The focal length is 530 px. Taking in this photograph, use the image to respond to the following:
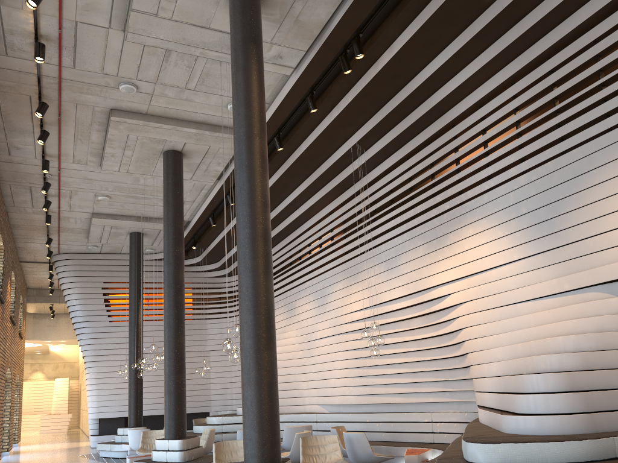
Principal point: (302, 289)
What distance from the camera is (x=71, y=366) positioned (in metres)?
35.4

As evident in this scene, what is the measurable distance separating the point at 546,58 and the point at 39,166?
9309 mm

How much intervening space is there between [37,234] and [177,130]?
7830 millimetres

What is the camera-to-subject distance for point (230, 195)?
40.3 feet

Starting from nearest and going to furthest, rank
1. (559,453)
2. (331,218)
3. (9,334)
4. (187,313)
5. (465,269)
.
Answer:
(559,453), (465,269), (331,218), (9,334), (187,313)

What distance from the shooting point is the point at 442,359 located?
9.14m

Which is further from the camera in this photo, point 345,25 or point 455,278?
point 455,278

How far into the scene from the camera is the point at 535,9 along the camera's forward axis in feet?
20.1

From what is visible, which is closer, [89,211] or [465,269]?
[465,269]

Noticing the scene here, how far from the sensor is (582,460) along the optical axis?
4.09m

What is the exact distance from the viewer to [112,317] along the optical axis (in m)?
17.2

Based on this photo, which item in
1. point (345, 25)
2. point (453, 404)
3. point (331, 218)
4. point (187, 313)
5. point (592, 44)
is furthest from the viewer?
point (187, 313)

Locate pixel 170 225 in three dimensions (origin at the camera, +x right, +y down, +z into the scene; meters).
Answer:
(-2.43, -1.17, 9.78)

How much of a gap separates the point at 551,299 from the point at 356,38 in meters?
4.27

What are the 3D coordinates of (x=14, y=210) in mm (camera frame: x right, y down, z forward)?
(-7101, -1928, 13090)

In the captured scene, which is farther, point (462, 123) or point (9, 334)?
point (9, 334)

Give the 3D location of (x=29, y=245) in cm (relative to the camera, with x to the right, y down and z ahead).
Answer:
(-823, -131, 1601)

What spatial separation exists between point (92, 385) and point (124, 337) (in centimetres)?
179

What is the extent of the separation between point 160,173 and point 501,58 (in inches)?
276

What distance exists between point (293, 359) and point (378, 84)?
22.8 ft

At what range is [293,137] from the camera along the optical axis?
31.8ft

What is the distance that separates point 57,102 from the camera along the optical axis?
8.50m

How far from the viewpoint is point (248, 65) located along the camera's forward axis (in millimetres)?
5933
